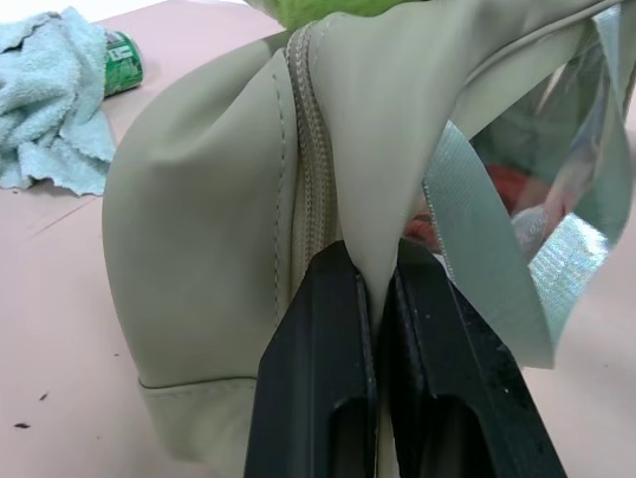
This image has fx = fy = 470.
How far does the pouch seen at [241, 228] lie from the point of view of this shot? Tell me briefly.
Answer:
Maybe 10.2cm.
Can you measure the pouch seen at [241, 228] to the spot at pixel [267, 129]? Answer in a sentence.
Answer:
I get 2.3cm.
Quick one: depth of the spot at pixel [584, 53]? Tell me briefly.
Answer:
Looks like 17.5cm.
